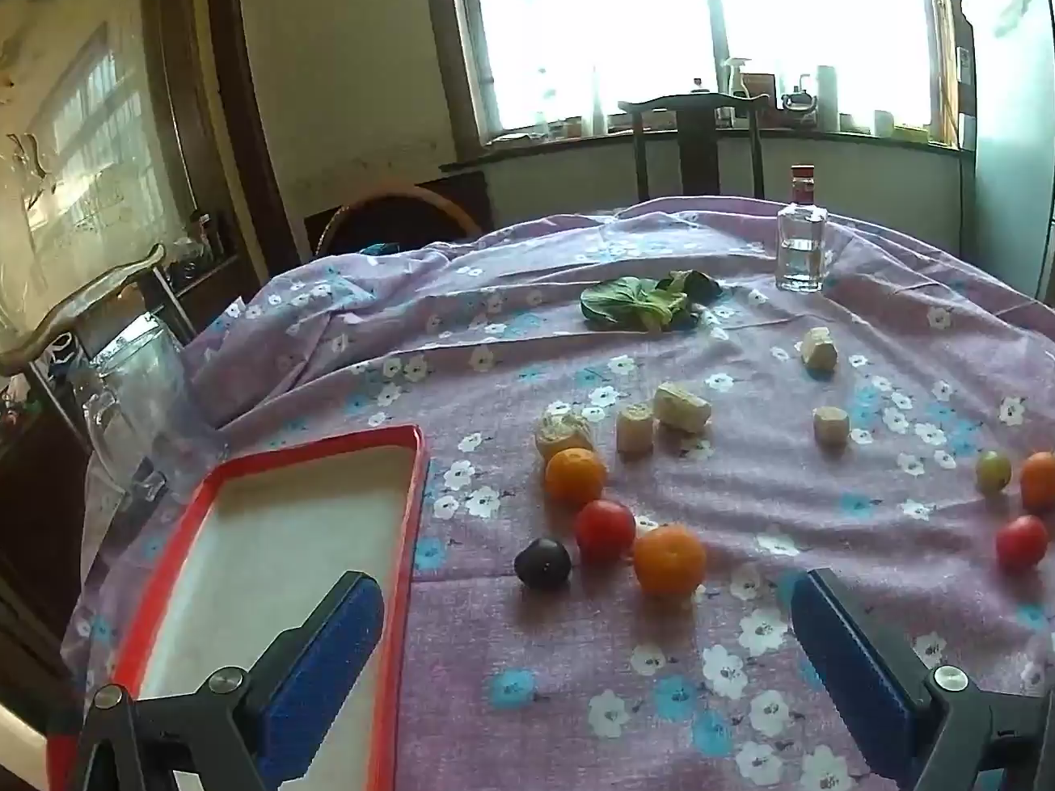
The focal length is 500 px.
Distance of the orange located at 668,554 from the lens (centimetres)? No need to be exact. Around 23 centimetres
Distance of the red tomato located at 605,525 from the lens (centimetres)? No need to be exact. Around 25 centimetres
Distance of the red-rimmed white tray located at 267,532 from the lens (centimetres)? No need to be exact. Around 30 centimetres
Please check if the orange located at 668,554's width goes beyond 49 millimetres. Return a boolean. False
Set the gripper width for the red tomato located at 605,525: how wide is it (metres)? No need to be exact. Around 0.03 metres
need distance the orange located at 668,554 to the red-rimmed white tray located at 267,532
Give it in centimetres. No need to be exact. Around 28 centimetres
